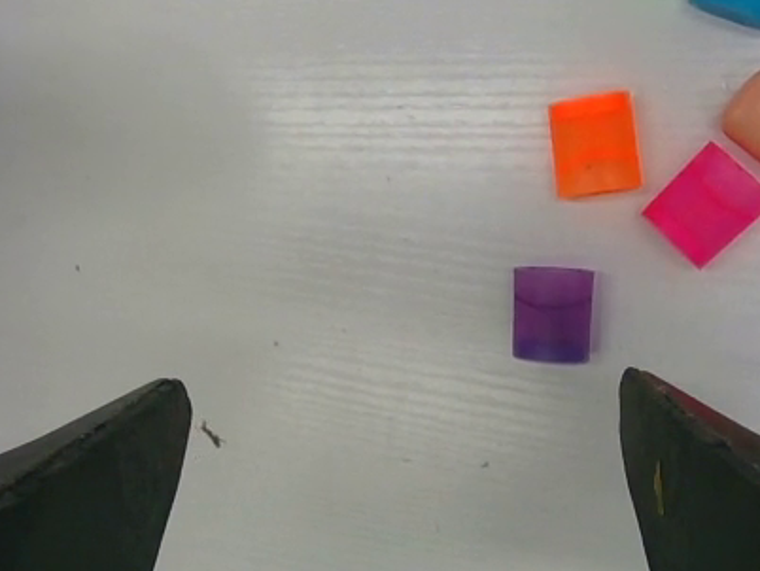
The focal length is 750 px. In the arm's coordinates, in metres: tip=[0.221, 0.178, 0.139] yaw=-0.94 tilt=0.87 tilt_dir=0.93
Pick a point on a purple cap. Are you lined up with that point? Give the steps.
Purple cap: at (551, 328)
Where the gripper would land if it went straight down: (516, 336)
Error right in the picture ≈ 0.012 m
Error up in the picture ≈ 0.003 m
Picture right, in the arm's axes = (cos(yaw), sin(yaw)) = (cos(-0.94), sin(-0.94)) = (0.590, -0.808)
Picture up, in the arm's axes = (-sin(yaw), cos(yaw)) = (0.808, 0.590)
Move = error right · picture right + error up · picture up = 0.012 · (0.590, -0.808) + 0.003 · (0.808, 0.590) = (0.010, -0.008) m
New position = tip + move = (0.221, 0.178) + (0.010, -0.008) = (0.231, 0.170) m
Distance to move = √(0.010² + (-0.008)²) = 0.013 m
Lined up (within 0.02 m)? 0.013 < 0.02, so yes
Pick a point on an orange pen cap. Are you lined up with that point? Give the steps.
Orange pen cap: at (598, 159)
Where the gripper would land if it went straight down: (516, 336)
Error right in the picture ≈ 0.028 m
Error up in the picture ≈ 0.057 m
Picture right, in the arm's axes = (cos(yaw), sin(yaw)) = (cos(-0.94), sin(-0.94)) = (0.590, -0.808)
Picture up, in the arm's axes = (-sin(yaw), cos(yaw)) = (0.808, 0.590)
Move = error right · picture right + error up · picture up = 0.028 · (0.590, -0.808) + 0.057 · (0.808, 0.590) = (0.063, 0.011) m
New position = tip + move = (0.221, 0.178) + (0.063, 0.011) = (0.284, 0.189) m
Distance to move = √(0.063² + 0.011²) = 0.064 m
Lined up (within 0.02 m)? 0.064 ≥ 0.02, so no
